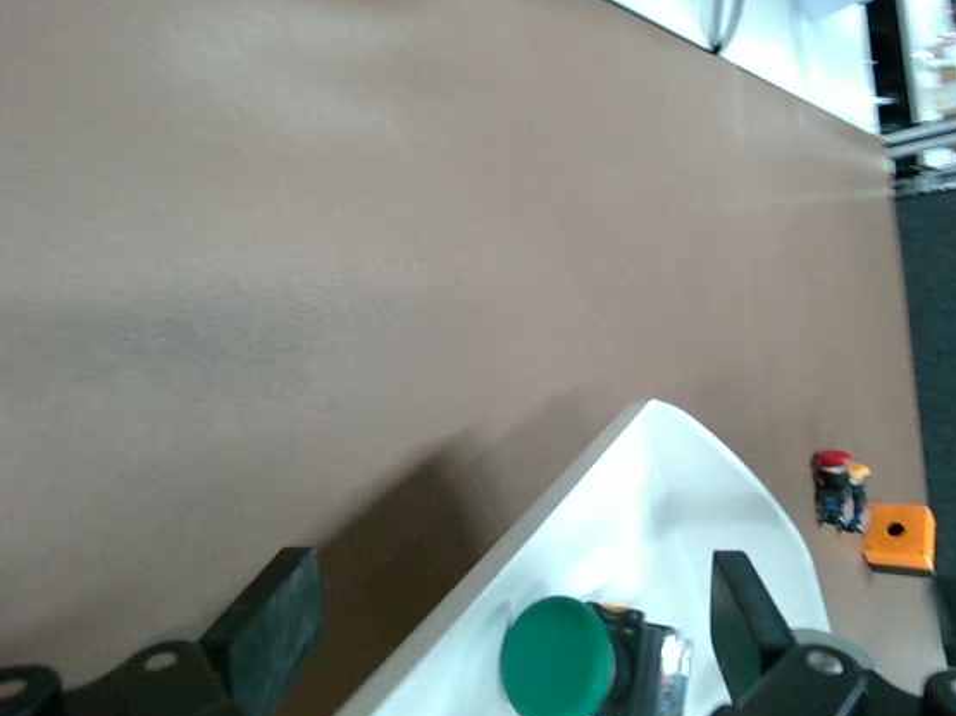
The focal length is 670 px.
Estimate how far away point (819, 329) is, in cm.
80.9
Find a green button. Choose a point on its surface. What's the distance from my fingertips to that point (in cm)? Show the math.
Where the fingertips would meet: at (514, 586), depth ≈ 16.4 cm
Green button: at (557, 649), depth ≈ 21.8 cm
Forward = object depth − fingertip depth = 21.8 − 16.4 = 5.4 cm
Right of the fingertips ≈ 1.1 cm
Down from the fingertips ≈ 4.1 cm
Distance = √(forward² + right² + down²) = √(5.4² + 1.1² + 4.1²) = 6.9 cm
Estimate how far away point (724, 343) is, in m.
0.58
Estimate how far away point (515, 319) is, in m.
0.36
